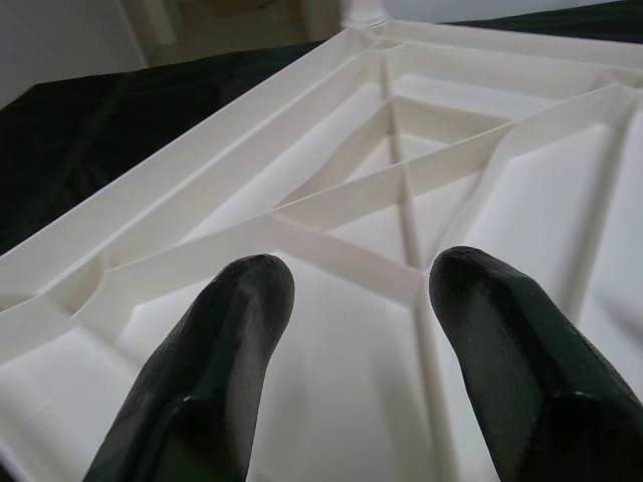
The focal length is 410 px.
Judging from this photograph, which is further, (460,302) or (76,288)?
(76,288)

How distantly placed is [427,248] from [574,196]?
7.7 cm

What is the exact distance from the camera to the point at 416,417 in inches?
4.99

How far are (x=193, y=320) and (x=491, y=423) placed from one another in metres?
0.06

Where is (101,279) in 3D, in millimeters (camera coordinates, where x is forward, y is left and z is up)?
(176, 97, -17)

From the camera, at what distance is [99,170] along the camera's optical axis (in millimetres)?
308

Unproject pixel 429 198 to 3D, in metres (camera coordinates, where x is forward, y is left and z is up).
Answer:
(0.202, -0.052, 0.021)

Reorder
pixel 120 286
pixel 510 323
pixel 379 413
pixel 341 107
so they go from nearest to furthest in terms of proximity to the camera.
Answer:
1. pixel 510 323
2. pixel 379 413
3. pixel 120 286
4. pixel 341 107

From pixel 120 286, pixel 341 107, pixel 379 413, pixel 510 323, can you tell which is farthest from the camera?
pixel 341 107

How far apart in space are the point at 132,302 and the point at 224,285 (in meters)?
0.12

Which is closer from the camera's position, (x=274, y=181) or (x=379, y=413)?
(x=379, y=413)

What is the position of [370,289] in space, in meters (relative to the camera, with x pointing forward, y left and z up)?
(0.167, -0.018, -0.020)

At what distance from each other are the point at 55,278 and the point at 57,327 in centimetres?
3.2

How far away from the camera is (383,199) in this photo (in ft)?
0.66

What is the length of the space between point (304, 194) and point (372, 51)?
162mm

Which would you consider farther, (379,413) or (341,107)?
(341,107)

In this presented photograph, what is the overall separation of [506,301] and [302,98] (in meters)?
0.23

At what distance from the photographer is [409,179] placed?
0.668 ft

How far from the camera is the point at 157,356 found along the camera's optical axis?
0.213 feet

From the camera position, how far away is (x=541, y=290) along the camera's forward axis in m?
0.07

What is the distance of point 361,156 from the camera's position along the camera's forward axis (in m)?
0.24

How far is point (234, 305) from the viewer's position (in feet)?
0.23

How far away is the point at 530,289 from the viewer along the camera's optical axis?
7.3cm
